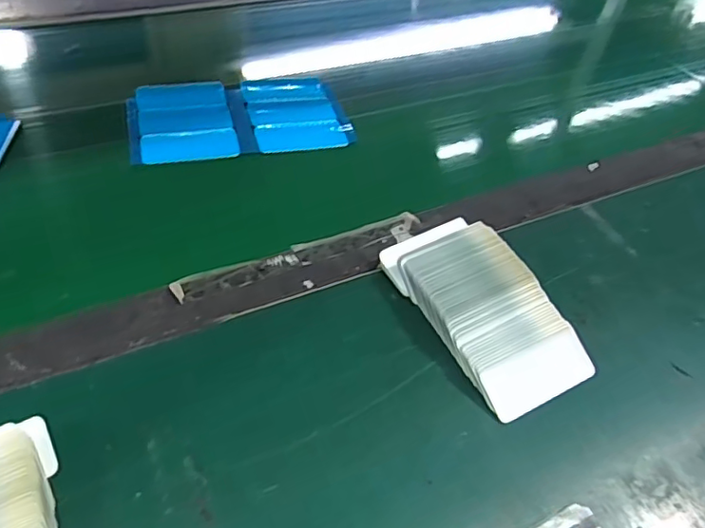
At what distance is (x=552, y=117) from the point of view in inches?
86.47

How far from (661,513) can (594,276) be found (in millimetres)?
181

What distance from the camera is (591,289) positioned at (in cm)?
43.5

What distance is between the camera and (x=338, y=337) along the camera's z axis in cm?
38.1

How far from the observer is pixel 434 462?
0.335 meters

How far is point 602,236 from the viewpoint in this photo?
0.486 meters

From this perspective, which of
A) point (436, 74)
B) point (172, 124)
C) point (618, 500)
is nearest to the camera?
point (618, 500)

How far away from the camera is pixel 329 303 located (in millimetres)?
399

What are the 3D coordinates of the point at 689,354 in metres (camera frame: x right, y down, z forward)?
(0.242, 0.065, 0.405)

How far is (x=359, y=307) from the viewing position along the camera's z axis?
401 millimetres

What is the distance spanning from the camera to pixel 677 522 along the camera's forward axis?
0.322m

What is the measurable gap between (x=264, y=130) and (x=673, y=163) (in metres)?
0.410

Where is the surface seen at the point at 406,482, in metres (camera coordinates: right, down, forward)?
(0.031, 0.127, 0.325)

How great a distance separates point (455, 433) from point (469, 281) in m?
0.103

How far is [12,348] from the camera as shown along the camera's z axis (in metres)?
0.346

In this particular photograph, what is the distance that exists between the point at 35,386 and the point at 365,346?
0.201 m

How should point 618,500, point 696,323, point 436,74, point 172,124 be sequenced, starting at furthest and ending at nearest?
point 436,74 > point 172,124 > point 696,323 > point 618,500

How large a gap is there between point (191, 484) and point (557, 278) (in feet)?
0.986

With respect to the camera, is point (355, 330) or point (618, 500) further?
point (355, 330)

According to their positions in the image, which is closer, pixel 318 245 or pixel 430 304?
pixel 430 304

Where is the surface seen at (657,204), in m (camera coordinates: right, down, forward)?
(0.281, -0.055, 0.520)

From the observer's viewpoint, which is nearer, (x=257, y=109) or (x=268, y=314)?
(x=268, y=314)
